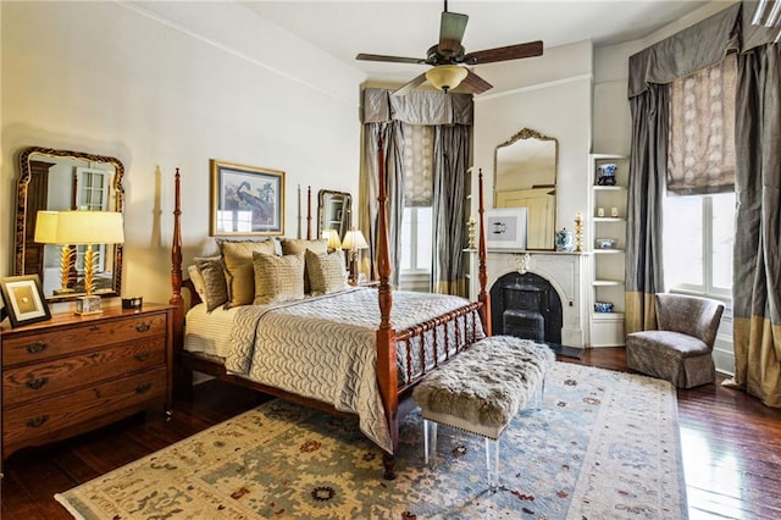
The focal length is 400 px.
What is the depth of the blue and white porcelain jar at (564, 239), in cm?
471.1
